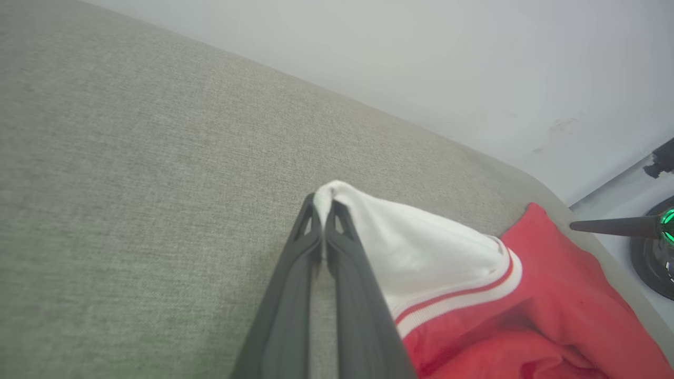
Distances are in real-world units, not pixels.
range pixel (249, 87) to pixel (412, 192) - 19.7cm.
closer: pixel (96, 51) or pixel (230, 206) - Pixel (230, 206).
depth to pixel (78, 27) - 22.0cm.
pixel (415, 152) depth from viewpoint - 33.3cm.
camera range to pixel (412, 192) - 25.6cm.
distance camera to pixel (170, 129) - 17.7cm.
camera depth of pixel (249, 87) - 26.7cm.
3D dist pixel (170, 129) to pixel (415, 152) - 26.7cm.
